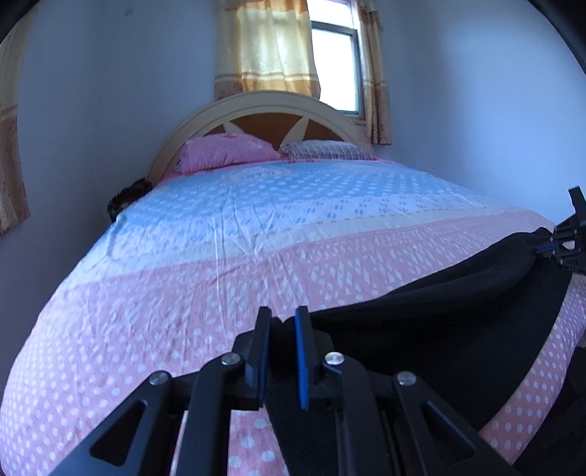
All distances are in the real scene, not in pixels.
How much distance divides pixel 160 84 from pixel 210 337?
6.172 ft

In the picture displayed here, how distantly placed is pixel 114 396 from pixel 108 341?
0.080 metres

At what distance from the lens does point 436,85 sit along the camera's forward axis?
157.4 cm

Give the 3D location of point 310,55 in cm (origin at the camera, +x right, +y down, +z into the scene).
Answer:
(16.5, -149.3, 149.6)

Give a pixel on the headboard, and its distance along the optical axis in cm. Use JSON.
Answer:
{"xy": [267, 107], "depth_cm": 155.9}

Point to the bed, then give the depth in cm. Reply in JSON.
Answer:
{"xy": [251, 230], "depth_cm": 45.5}

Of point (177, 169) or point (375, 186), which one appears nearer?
point (375, 186)

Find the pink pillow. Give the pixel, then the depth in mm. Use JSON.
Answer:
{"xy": [228, 151], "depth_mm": 1227}

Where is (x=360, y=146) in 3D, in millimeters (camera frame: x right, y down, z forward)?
(589, -801, 1887)

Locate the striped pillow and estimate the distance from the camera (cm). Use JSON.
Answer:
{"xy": [324, 150], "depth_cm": 151.1}

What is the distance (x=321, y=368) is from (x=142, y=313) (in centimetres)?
25.9

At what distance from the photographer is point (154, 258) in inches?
14.17

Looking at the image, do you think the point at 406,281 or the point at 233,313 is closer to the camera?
the point at 233,313

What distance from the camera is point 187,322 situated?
22.9cm

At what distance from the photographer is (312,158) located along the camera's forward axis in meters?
1.429

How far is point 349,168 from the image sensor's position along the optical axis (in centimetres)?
111.6

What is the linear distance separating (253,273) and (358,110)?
2089 millimetres

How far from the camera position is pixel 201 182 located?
0.942 metres

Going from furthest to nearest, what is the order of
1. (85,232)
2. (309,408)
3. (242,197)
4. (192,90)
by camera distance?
1. (192,90)
2. (85,232)
3. (242,197)
4. (309,408)

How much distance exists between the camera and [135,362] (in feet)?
0.556

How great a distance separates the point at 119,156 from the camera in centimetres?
137.2
